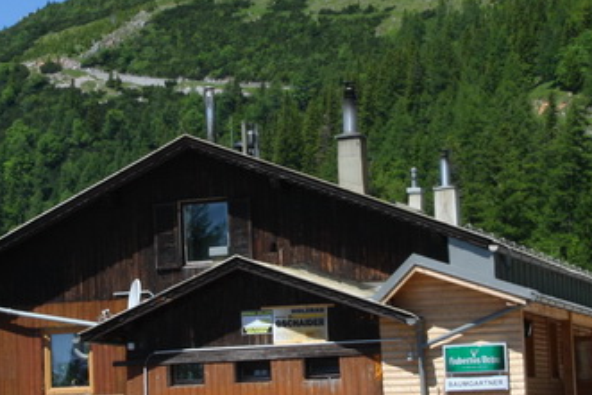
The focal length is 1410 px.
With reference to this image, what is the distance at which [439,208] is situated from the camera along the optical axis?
34628 millimetres

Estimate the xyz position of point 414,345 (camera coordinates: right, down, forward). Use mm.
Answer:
(2072, 2607, 24771)

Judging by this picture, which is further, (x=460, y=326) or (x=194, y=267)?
(x=194, y=267)

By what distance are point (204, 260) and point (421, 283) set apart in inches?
248

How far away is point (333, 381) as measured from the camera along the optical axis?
25.1 meters

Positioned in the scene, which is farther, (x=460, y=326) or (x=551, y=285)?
(x=551, y=285)

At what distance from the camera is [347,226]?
29.0m

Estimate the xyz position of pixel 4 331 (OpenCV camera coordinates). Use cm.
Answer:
(-620, 285, 3009)

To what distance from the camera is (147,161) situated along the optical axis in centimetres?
2923

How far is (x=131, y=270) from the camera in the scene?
97.9 feet

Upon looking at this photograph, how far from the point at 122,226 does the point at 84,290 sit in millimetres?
1571

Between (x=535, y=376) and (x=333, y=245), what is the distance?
16.5 ft

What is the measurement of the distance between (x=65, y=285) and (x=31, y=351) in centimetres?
157

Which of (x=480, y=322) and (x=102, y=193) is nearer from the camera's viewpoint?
(x=480, y=322)

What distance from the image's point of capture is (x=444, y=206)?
34626 millimetres

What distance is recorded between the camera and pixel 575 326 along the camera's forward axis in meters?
32.2

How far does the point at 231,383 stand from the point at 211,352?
0.65 m

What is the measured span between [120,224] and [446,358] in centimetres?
868

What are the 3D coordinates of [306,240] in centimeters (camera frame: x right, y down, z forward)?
(22, 89, 2923)

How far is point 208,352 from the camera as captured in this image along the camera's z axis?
25.3m

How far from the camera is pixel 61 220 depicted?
3002 cm
